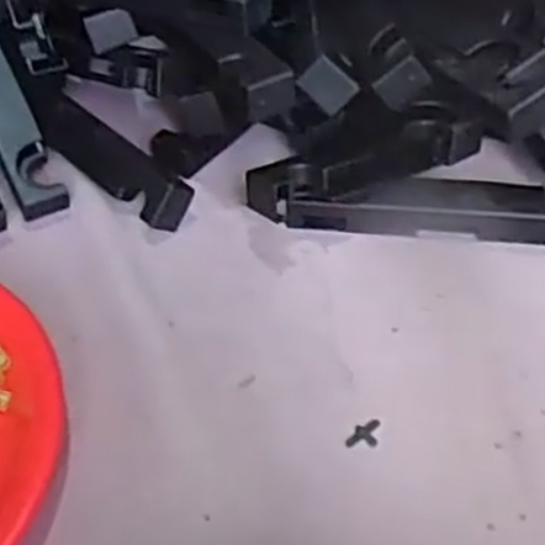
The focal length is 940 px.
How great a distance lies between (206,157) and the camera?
0.634 meters

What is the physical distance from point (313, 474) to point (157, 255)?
177mm

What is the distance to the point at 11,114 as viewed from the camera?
61.4 centimetres

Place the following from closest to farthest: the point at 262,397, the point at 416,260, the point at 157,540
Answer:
1. the point at 157,540
2. the point at 262,397
3. the point at 416,260

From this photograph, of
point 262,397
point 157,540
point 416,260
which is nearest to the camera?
point 157,540

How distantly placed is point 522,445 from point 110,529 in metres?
0.204

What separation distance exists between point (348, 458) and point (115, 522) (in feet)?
0.383

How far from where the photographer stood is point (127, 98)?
685 millimetres

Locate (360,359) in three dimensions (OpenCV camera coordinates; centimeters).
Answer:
(4.8, 4.7, 51.3)

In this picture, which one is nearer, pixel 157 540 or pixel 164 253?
pixel 157 540

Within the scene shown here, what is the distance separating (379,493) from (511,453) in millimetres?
70

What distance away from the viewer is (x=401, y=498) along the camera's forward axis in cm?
45.6

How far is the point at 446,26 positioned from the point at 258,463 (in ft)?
0.975

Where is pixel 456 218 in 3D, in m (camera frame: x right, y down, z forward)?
(0.113, -0.033, 0.578)

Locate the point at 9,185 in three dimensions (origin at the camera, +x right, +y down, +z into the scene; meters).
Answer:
(-0.167, -0.055, 0.593)

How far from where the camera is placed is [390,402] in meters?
0.493

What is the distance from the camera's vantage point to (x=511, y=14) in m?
0.554

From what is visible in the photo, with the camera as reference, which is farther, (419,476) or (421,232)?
(421,232)

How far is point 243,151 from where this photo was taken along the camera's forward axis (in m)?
0.638

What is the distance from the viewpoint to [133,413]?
1.588 feet

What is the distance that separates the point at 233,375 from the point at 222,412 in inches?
1.02

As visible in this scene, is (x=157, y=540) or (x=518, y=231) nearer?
(x=157, y=540)

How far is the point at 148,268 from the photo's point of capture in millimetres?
561
